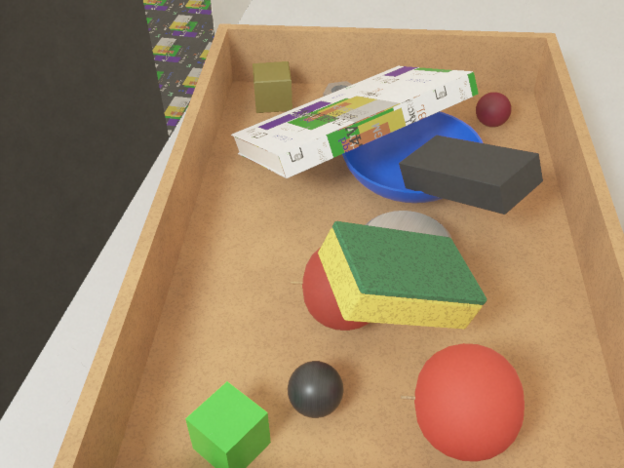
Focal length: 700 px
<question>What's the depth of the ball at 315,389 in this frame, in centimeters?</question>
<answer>51.5cm.</answer>
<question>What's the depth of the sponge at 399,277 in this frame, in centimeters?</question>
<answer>50.4cm.</answer>
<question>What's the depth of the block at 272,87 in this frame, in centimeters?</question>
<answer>81.8cm.</answer>
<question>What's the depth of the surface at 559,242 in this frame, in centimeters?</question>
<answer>67.7cm.</answer>
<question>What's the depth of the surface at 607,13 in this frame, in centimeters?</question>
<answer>102.1cm.</answer>
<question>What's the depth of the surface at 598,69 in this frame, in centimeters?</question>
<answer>90.9cm.</answer>
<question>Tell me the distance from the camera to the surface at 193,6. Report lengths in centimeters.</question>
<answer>287.8cm.</answer>
